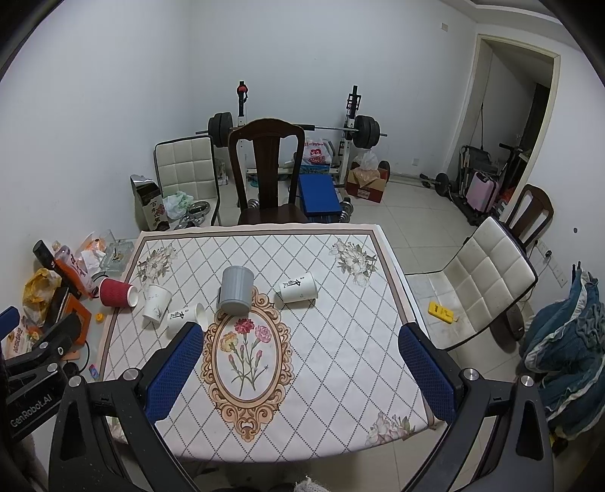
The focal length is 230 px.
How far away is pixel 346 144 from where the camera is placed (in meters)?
2.064

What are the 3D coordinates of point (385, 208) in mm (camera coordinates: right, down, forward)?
(864, -492, 2225)

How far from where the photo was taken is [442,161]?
2.503 meters

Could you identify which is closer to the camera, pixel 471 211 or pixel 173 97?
pixel 173 97

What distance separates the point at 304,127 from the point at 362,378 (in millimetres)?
1966

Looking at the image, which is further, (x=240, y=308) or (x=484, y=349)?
(x=484, y=349)

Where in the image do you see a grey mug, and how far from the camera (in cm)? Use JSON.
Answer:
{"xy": [236, 290], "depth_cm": 53.5}

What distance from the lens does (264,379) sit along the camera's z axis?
0.470m

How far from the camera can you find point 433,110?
195.7 centimetres

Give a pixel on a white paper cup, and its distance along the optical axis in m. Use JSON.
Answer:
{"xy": [156, 305], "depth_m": 0.510}

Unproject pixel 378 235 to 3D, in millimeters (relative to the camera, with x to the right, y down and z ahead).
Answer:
(284, -79, 815)

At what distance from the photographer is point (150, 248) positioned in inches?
27.79

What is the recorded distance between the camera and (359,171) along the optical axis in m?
2.132

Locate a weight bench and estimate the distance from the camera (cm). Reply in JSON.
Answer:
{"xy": [319, 194], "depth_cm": 187.0}

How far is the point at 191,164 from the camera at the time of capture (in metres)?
1.281

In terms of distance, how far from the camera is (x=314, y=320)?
0.580m

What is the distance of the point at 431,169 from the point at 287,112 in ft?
6.555

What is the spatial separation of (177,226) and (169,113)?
91.1 cm

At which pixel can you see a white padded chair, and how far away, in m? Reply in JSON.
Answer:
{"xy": [480, 280], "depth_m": 0.854}

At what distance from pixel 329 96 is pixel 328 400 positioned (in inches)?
92.18

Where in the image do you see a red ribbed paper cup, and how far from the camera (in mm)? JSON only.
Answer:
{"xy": [116, 293], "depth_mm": 501}

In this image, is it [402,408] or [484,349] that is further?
[484,349]
